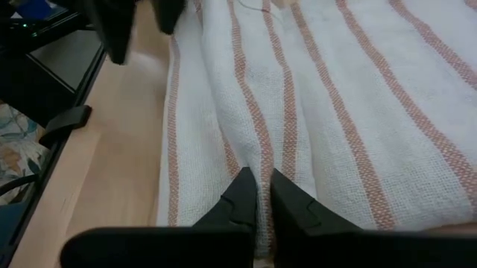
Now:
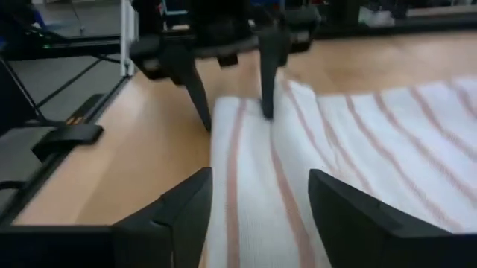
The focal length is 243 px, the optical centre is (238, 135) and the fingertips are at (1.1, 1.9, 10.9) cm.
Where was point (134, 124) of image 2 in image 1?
[116, 94]
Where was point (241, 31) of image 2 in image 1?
out of view
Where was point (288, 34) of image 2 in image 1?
out of view
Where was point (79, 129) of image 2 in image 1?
[71, 113]
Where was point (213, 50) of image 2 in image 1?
out of view
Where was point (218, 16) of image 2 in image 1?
out of view
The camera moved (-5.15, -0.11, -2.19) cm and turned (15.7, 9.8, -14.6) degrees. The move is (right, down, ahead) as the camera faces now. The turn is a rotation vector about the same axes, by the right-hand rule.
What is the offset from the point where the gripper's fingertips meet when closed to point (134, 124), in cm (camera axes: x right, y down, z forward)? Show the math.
In image 1: (116, 94)
Lens distortion: small
Without the rotation = (116, 94) rotated by (-15.7, -9.8, 14.6) degrees = (71, 122)
Shift in x = 71 - 134 = -63 px
Pixels from centre = 71 - 238 = -167 px
Depth = (focal length * move right - pixels from centre * move ahead) / shift = (243 * (-5.15) - (-167) * (-2.19)) / (-63) = (-1251.45 - 365.73) / (-63) = -1617.18 / (-63) = 25.7 cm
Right of the camera = (x - centre x) * depth / focal length = (134 - 238) * 25.7 / 243 = -11.0 cm
Down from the camera = (y - centre y) * depth / focal length = (124 - 135) * 25.7 / 243 = -1.2 cm
From the fingertips = (right, down, depth) - fingertips = (-11.0, -1.2, 25.7) - (1.1, 1.9, 10.9) = (-12.1, -3.1, 14.8) cm
If I closed now, would that point be between the fingertips? no
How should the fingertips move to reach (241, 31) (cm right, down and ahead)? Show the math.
In image 1: out of view, so can't triangulate
Depth ~ 23.6 cm
Right of the camera = (x - centre x) * depth / focal length = (241 - 238) * 23.6 / 243 = 0.3 cm
Down from the camera = (y - centre y) * depth / focal length = (31 - 135) * 23.6 / 243 = -10.1 cm
From the fingertips = (right, down, depth) - fingertips = (0.3, -10.1, 23.6) - (1.1, 1.9, 10.9) = (-0.8, -12.0, 12.7) cm
If I closed now, would that point be between the fingertips? no
